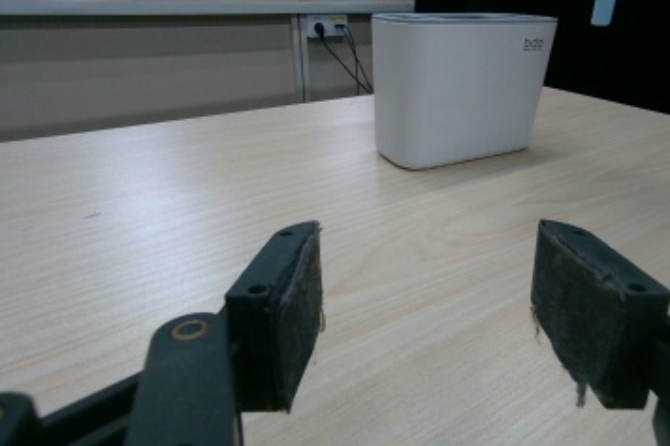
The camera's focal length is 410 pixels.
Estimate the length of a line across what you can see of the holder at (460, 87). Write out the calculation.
Real size ≈ 14.5 cm
Edges: (373, 92), (541, 92)
Apparent size = 541 - 373 = 168 px
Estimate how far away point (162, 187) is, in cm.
29.7
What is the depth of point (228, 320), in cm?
7.1
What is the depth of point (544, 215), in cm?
28.0
